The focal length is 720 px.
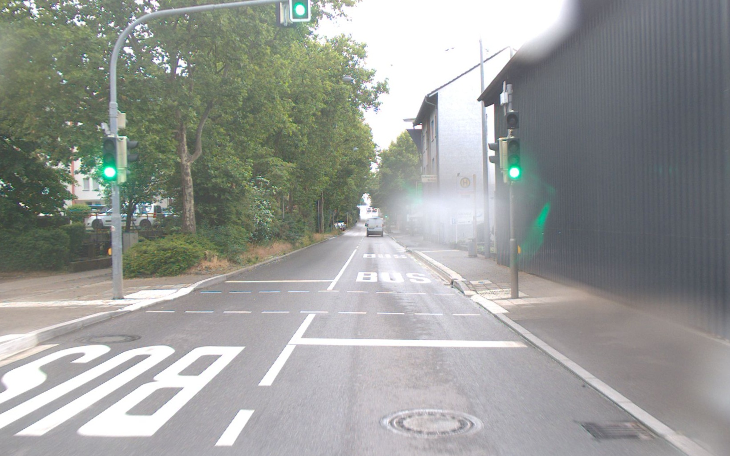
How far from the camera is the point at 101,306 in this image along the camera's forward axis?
1379cm

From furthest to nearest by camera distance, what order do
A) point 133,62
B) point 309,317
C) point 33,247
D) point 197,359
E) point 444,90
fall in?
1. point 444,90
2. point 33,247
3. point 133,62
4. point 309,317
5. point 197,359

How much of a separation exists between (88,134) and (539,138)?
14.5m

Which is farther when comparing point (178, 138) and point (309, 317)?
point (178, 138)

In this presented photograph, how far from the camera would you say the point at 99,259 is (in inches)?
1315

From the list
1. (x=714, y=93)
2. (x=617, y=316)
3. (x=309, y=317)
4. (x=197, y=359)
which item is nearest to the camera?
(x=197, y=359)

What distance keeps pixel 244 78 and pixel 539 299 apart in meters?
18.6

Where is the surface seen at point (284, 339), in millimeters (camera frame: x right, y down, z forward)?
(-1114, 1474, 10050)

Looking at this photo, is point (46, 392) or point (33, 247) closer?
point (46, 392)

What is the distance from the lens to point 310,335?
10.4m

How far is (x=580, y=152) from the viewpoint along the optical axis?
599 inches

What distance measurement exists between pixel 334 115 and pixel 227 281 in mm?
32491

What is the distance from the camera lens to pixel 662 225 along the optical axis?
11.1 metres

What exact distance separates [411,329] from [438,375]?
323 cm

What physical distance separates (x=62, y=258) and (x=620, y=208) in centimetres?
2159

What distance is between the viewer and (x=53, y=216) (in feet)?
93.3

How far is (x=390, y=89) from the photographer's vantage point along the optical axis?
4800 centimetres

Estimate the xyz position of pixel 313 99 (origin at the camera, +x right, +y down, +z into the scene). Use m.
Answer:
(-2.74, -6.65, 39.03)

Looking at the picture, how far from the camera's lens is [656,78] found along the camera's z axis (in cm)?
1125

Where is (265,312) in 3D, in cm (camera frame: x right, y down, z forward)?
(-180, 146, 1315)

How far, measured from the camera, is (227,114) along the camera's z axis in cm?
3137

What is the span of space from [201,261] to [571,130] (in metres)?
12.1

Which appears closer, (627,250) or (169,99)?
(627,250)
